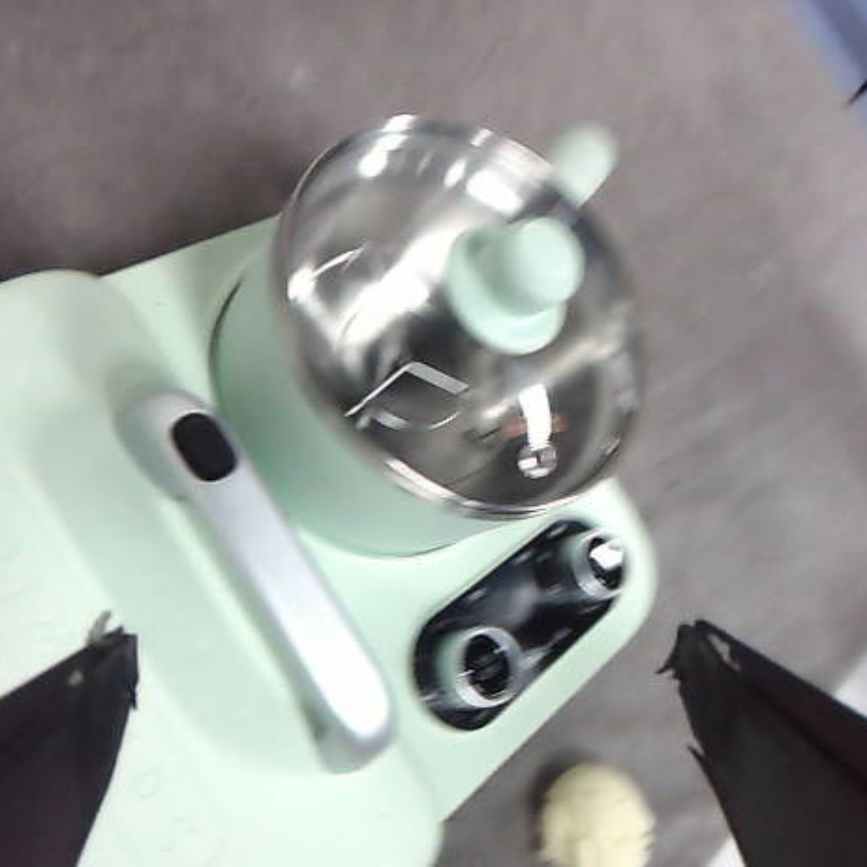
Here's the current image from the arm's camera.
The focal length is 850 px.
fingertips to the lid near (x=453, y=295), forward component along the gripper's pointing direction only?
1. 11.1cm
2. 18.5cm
2. 18.5cm
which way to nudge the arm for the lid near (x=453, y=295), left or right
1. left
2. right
2. right
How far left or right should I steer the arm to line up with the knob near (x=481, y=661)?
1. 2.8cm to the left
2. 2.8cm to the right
2. 2.8cm to the right
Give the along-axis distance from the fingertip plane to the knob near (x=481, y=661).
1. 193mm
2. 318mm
1. 193mm
